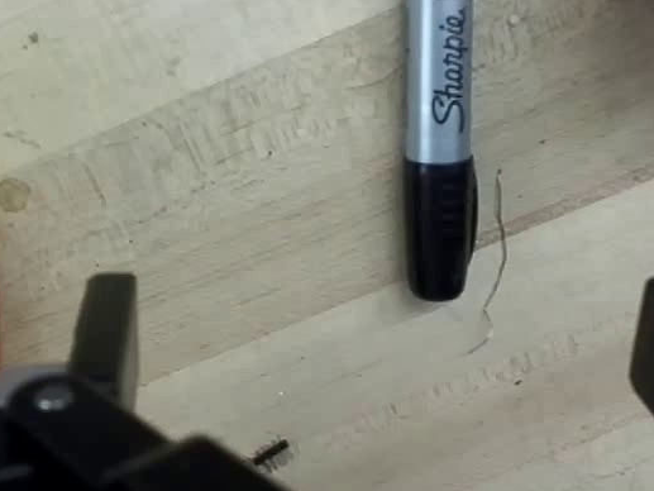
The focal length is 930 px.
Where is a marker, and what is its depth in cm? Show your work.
Pixel: (438, 167)
Opposite edges: (407, 87), (471, 86)
Size in the image = √((471 − 407)² + (87 − 86)²) = 64 px
Real size ≈ 2.0 cm
Depth = focal length × real size / size in the image = 930 × 2.0 / 64 = 29.1 cm
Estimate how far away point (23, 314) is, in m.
0.335
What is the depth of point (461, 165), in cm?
30.7
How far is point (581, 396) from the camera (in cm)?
35.6
